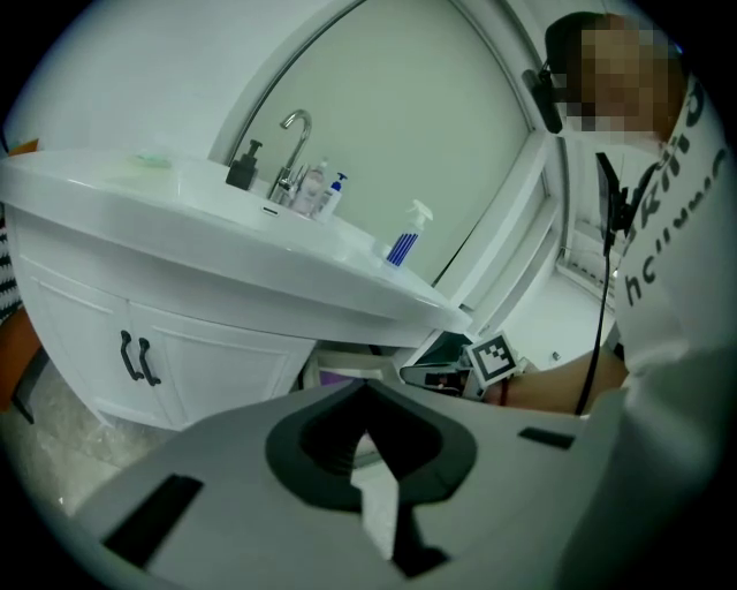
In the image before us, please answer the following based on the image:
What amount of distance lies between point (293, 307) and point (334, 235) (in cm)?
36.7

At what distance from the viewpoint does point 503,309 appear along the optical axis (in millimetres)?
2412

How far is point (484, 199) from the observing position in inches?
44.06

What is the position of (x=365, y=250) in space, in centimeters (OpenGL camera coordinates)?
(-0.3, 16.2, -61.5)

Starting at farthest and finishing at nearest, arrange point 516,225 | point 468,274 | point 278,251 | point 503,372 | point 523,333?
point 523,333, point 516,225, point 468,274, point 503,372, point 278,251

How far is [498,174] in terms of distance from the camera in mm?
1022

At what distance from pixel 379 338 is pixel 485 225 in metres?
1.424

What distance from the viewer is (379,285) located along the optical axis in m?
0.215

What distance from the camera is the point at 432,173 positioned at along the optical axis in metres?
0.852

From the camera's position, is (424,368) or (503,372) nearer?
(503,372)

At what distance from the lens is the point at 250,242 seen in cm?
12.8

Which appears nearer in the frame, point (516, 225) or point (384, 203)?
point (384, 203)

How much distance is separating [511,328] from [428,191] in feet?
8.805

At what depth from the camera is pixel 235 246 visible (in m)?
0.124

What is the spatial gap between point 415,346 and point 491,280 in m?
1.978

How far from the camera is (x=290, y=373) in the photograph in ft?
1.000

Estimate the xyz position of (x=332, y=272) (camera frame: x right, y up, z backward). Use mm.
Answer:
(-36, 24, -177)

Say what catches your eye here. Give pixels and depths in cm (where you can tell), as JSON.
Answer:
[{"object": "faucet", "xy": [296, 141]}, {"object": "spray bottle", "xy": [407, 236], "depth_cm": 57.5}]
